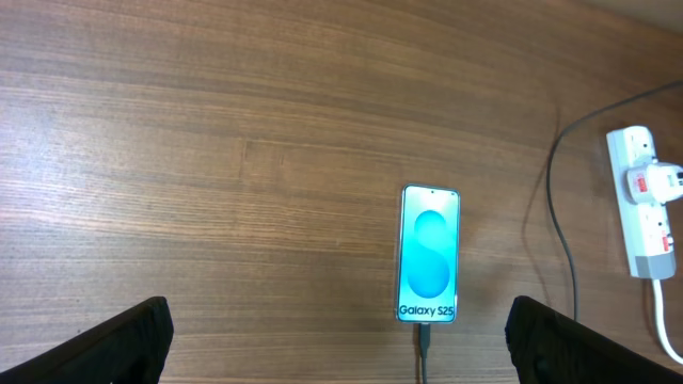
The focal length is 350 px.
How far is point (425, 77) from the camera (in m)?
0.414
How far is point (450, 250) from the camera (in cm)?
38.4
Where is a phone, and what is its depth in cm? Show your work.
Location: (430, 203)
Endpoints: (426, 322), (429, 187)
Size in the image = √((429 − 426)² + (322 − 187)²) = 135 px
Physical size ≈ 14.6 cm
Distance from the camera = focal length × physical size / size in the image = 350 × 14.6 / 135 = 37.9 cm
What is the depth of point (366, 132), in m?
0.382
